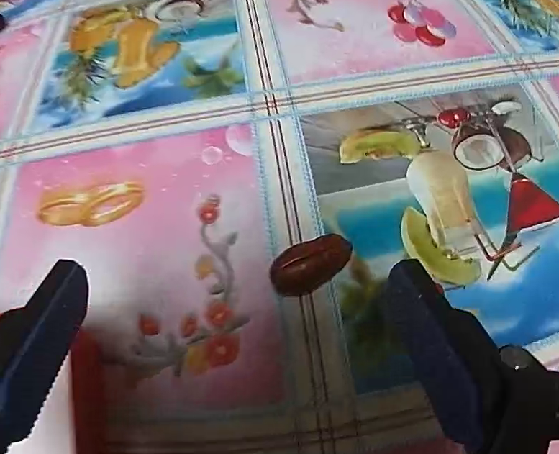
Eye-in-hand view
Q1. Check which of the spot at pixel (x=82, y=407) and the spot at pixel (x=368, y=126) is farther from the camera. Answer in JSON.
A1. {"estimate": "spot at pixel (x=368, y=126)"}

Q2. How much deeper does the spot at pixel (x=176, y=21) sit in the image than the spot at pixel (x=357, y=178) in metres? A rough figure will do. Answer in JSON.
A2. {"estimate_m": 0.07}

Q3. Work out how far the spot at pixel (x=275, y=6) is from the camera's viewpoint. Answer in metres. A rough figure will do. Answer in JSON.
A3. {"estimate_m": 0.25}

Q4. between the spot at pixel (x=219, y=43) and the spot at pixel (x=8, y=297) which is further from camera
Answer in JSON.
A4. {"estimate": "spot at pixel (x=219, y=43)"}

